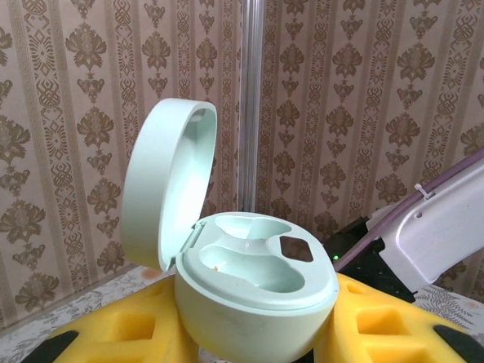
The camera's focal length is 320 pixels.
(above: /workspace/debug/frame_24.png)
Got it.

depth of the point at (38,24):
47.3cm
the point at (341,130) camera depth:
74.6cm
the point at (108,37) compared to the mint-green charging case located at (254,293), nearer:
The mint-green charging case located at (254,293)
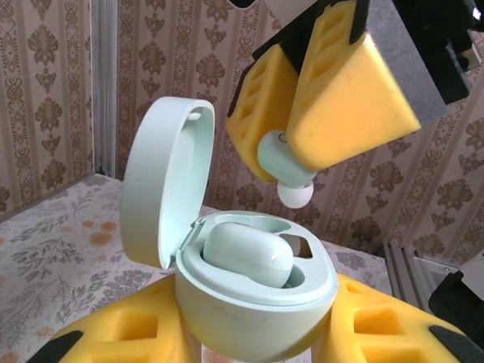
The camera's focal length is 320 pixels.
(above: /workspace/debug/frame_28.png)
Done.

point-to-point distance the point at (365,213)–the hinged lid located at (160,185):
72.0cm
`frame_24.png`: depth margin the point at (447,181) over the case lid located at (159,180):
17.3cm
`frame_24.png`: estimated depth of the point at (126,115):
62.0cm
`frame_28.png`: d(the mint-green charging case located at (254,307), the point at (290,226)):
4.3cm
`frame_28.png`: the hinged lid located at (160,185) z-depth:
5.8cm
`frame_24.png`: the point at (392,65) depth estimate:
64.3cm
